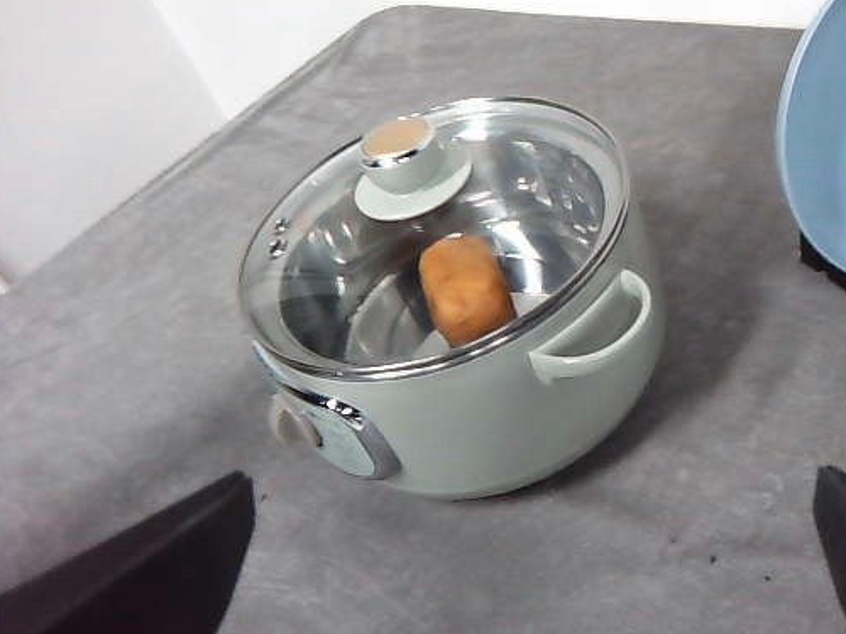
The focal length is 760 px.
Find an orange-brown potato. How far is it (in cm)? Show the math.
Position in the image: (464, 288)
Edges: (428, 302), (499, 270)
Span in pixels = √((499 - 428)² + (302 - 270)²) = 78 px
Real span ≈ 4.8 cm
Distance from the camera = focal length × real span / span in pixels = 760 × 4.8 / 78 = 46.8 cm
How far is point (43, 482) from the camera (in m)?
0.590
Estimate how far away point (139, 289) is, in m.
0.739
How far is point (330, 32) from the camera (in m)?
1.204
